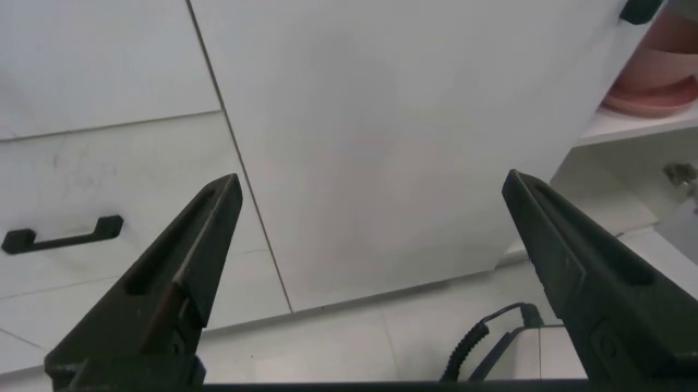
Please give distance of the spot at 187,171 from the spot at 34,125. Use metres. Roughly 0.104 metres.
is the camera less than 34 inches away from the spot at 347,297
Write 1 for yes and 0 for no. 1
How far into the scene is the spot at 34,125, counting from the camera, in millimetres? Approximately 246 millimetres.
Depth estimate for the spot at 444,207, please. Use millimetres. Roughly 455 millimetres.
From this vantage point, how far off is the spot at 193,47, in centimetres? 22.6 centimetres.
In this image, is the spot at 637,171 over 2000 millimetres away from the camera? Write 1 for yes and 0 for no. 0
